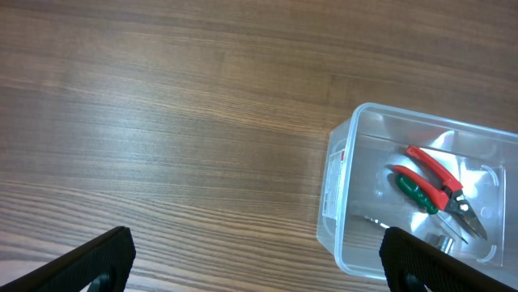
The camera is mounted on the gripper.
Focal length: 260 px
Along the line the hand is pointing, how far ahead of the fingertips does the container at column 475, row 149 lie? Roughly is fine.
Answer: 28 cm
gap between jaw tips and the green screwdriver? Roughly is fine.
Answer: 35 cm
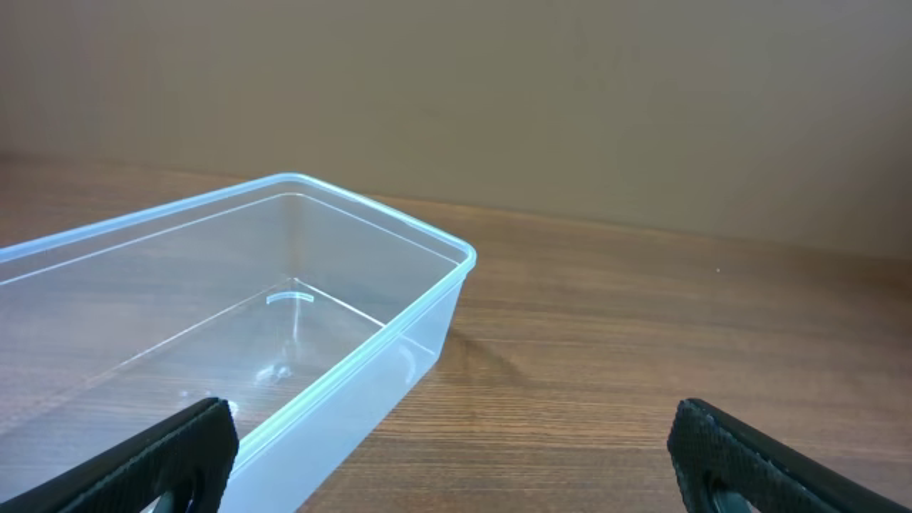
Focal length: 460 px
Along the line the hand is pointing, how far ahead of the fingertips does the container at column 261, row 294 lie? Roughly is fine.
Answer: 27 cm
